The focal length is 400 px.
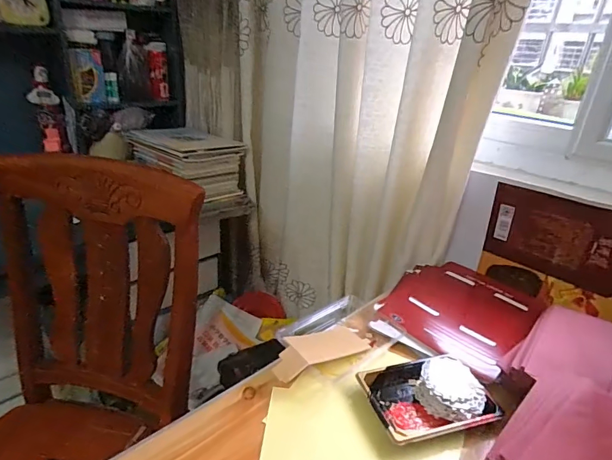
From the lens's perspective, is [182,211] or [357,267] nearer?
[182,211]

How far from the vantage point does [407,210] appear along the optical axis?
883 mm

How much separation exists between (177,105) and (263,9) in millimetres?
415

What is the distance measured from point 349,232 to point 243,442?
0.62 m

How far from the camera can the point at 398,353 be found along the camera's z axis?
2.060 feet

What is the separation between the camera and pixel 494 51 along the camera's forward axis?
2.128 ft

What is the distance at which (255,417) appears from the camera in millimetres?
504

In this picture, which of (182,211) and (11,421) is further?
(11,421)

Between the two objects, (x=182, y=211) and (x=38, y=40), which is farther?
(x=38, y=40)

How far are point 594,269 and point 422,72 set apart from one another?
469mm

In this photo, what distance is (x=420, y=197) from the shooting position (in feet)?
2.60

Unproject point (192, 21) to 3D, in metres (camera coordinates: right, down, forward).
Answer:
(-0.330, -0.602, 1.142)

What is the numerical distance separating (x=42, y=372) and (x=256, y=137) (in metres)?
0.80

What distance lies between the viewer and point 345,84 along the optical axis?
34.75 inches

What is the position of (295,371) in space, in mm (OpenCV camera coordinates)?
(-14, 189, 529)

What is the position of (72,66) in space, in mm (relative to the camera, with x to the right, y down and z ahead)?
(-646, -451, 1087)

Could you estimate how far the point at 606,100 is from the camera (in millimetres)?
681

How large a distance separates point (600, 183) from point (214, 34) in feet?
3.32

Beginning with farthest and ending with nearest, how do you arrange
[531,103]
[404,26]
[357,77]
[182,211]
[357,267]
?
[531,103]
[357,267]
[357,77]
[404,26]
[182,211]

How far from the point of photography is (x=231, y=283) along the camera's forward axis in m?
1.43

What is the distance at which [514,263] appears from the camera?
31.71 inches

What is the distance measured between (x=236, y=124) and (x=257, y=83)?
0.17m

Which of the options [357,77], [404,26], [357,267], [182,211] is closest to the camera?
[182,211]
